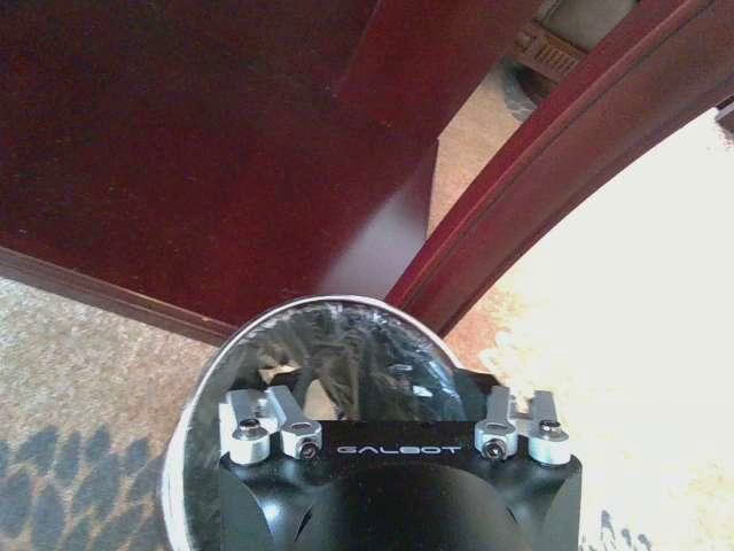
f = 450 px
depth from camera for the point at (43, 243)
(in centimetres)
~44.5 cm
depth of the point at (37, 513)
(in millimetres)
~406 mm
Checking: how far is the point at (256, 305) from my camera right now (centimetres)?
~51.1 cm
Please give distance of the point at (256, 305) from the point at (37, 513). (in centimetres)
~27.5 cm
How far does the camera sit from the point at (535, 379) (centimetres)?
~72.6 cm
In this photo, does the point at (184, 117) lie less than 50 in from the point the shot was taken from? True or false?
true
